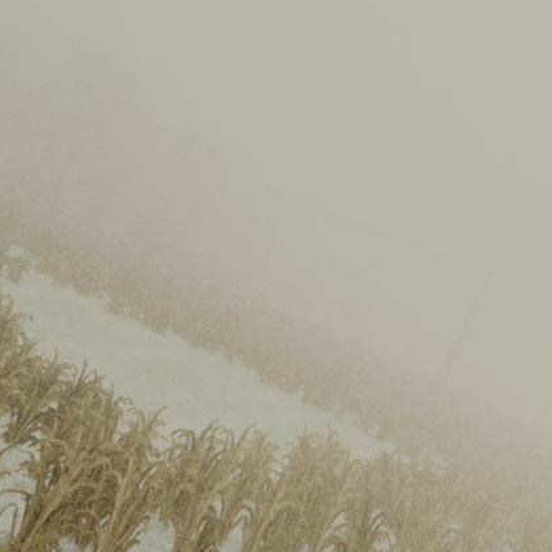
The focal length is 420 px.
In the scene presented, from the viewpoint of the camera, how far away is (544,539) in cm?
1139

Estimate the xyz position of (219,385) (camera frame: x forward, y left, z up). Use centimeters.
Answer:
(1798, 215, -436)

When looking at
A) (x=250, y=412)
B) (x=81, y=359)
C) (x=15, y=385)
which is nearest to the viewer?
(x=15, y=385)

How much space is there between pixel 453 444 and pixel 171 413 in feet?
42.3

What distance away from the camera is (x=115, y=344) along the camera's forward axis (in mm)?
17392

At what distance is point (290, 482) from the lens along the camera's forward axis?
33.9 feet

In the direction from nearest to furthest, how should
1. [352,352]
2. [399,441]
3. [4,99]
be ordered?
[399,441] → [352,352] → [4,99]

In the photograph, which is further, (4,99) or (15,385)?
(4,99)

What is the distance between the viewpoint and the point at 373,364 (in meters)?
31.9

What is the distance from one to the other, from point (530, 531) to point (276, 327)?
2251 centimetres

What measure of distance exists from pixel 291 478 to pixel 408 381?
2350cm

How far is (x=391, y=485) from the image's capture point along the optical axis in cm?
1130

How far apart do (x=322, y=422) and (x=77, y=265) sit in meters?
13.3

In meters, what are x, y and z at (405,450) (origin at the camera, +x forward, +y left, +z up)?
(17.80, -5.49, -7.20)

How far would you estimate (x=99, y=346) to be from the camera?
16570mm

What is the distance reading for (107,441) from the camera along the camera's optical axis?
7055mm

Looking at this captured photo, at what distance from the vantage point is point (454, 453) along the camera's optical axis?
17.8 meters

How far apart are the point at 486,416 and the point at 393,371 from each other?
26.7 ft

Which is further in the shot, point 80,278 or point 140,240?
point 140,240

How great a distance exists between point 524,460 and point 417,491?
41.6 ft

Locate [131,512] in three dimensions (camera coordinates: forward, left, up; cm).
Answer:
(692, 206, -346)
